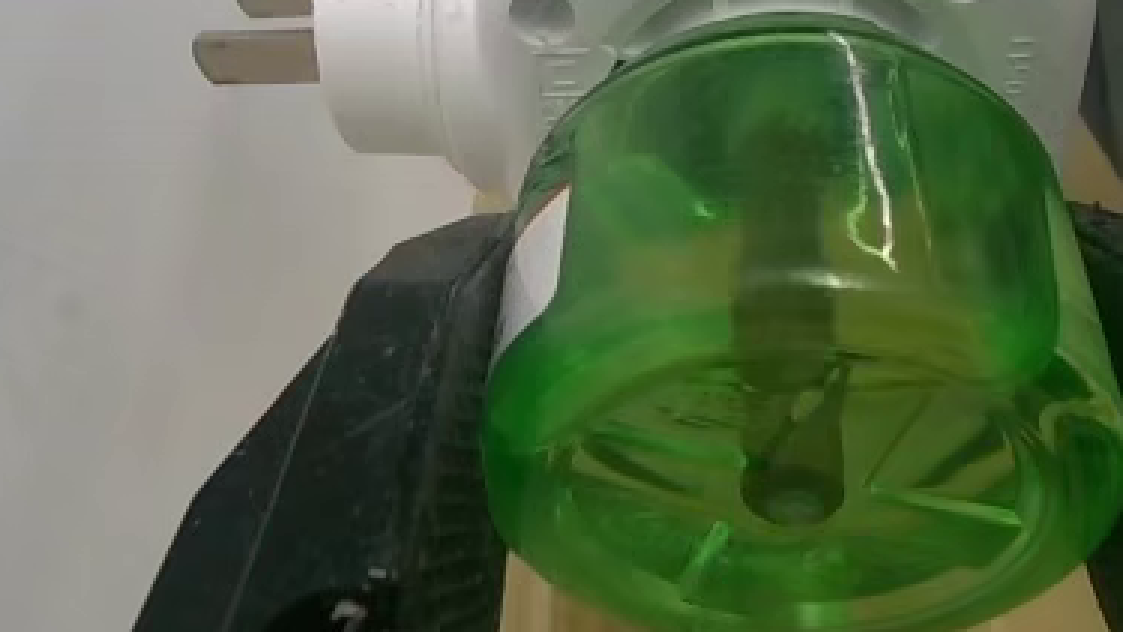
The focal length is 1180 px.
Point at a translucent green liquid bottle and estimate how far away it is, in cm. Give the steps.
Pixel: (804, 399)
Edge pixels: (501, 335), (1100, 335)
Size in the image = 1100 − 501 = 599 px
Real size ≈ 3.7 cm
Depth = focal length × real size ÷ size in the image = 1180 × 3.7 ÷ 599 = 7.3 cm
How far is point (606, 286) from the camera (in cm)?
7.2
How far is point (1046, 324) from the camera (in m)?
0.070
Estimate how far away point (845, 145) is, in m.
0.073
